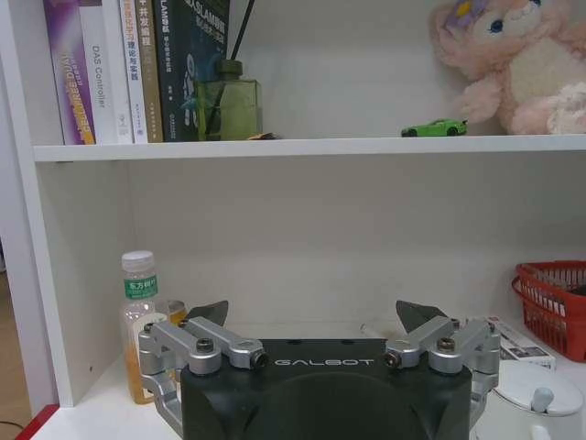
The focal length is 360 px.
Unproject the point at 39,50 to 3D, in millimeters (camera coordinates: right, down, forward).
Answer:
(-308, -211, 433)

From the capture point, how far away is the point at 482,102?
0.552 metres

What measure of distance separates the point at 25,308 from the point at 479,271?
900 mm

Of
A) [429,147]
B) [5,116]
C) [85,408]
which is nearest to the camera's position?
[429,147]

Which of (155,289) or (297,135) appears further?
(297,135)

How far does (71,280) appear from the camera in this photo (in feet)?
1.593

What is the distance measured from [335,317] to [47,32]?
2.084ft

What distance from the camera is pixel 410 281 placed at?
2.298 ft

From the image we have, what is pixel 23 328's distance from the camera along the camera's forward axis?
2.337 ft

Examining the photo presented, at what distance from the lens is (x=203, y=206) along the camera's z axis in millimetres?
672

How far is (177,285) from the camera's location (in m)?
0.701

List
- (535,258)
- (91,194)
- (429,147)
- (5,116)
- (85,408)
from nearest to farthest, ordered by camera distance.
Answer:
(429,147), (85,408), (91,194), (5,116), (535,258)

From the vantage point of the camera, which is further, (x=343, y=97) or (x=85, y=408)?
(x=343, y=97)

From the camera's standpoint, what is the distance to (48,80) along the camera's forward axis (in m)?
0.448

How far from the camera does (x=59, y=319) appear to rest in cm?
45.8

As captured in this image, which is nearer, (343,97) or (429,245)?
(343,97)

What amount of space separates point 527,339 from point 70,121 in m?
0.759

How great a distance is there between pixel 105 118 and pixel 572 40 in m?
0.674

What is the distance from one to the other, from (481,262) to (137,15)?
693 mm

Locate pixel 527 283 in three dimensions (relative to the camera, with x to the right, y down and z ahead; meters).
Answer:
(0.407, 0.102, 0.623)

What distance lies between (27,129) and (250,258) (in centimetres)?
39.7

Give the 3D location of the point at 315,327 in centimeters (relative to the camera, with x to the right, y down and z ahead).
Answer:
(4.1, 19.8, 69.8)

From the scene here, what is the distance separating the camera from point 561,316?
0.553 m
